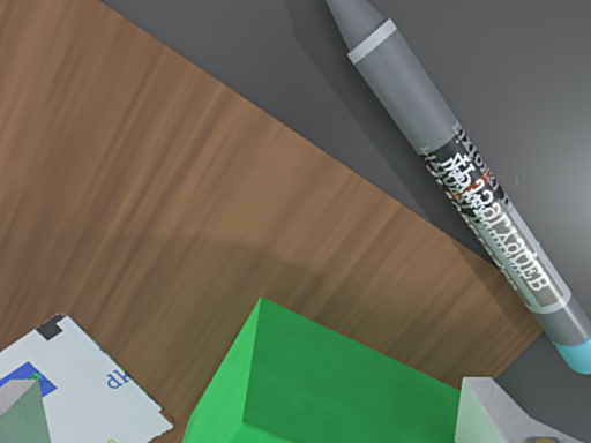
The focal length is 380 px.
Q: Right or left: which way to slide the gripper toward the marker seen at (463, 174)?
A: The marker seen at (463, 174) is positioned to the gripper's right.
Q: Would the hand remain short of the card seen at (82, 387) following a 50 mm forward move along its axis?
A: No.
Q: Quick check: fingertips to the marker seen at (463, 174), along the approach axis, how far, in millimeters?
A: To be level with the marker seen at (463, 174), the gripper must still advance 11 mm.
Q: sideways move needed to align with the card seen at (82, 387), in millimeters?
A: The TCP must translate sideways to align with the card seen at (82, 387), by 58 mm left.
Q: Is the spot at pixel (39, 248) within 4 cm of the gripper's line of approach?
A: No.
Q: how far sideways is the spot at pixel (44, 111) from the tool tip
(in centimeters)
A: The TCP must translate sideways to align with the spot at pixel (44, 111), by 5.3 cm left.
